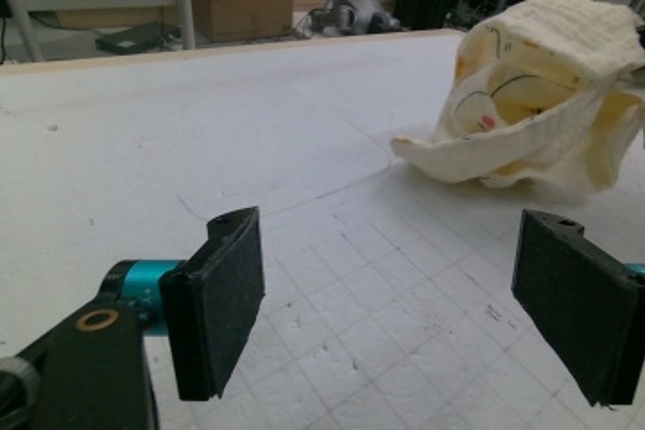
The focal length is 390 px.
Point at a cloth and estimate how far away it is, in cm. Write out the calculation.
Pixel: (545, 99)
Endpoints: (461, 45), (622, 158)
Apparent size = sqrt((622 - 461)^2 + (158 - 45)^2) = 197 px
True size: about 12.2 cm
Depth = focal length * true size / apparent size = 390 * 12.2 / 197 = 24.2 cm
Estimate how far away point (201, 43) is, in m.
2.153
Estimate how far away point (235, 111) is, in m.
0.297
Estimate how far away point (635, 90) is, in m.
0.221
